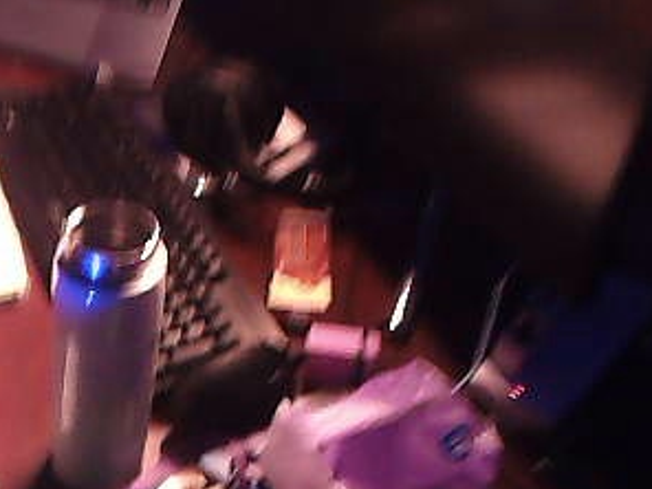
(1) What's the depth to the point at (25, 441) (cm)? Round it. Number only.
Solution: 72
(2) Tell me the distance from the camera to the point at (214, 357). Measure in cm. Round it. Number only.
Solution: 74
(3) What's the z-distance of the point at (415, 34) from the camera (cm)? Round it. Number only.
Solution: 83
(4) What depth does the camera see the point at (362, 102) at (cm)? Round it. Number only.
Solution: 94
(5) How far back from the lens is the point at (351, 241) (cm)? Round it. Number only.
Solution: 98
(6) I want the one farther from the camera, the point at (256, 487) or the point at (362, 60).
Solution: point at (362, 60)
(7) I need the actual distance from the point at (214, 357) to the point at (362, 102), not the on-screen one. Measure in cm. Round it. Number only.
Solution: 31
